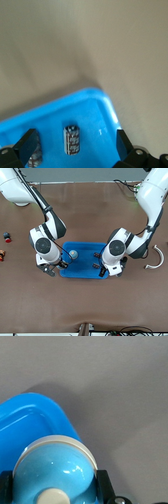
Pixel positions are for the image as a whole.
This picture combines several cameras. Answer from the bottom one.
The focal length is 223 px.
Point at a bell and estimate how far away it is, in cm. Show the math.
Pixel: (53, 476)
Opposite edges: (12, 484), (95, 484)
Size in the image = 95 - 12 = 83 px
True size ~ 5.4 cm
Depth = focal length * true size / size in the image = 223 * 5.4 / 83 = 14.5 cm
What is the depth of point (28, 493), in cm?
13.5
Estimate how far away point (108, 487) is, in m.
0.130
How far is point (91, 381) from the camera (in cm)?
23.6
